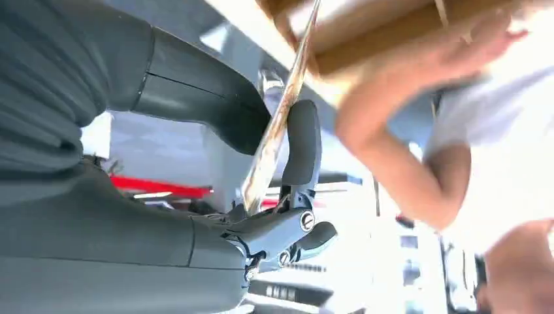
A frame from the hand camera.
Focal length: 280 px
The 3D distance between point 392,13 and point 234,56 comes to 132.2cm.
Point 335,37 and point 296,21 sit about 3.1cm from each other.
The distance between the lens and point 234,56 is 140.7cm.
The estimated distance from point 248,46 to point 344,16 is 138.1cm.
The z-distance from the camera to point 344,16 is 19.2cm.
From the look of it, point 248,46 is 147.0cm from the camera.
The scene depth at point 338,48 is 21.0cm.
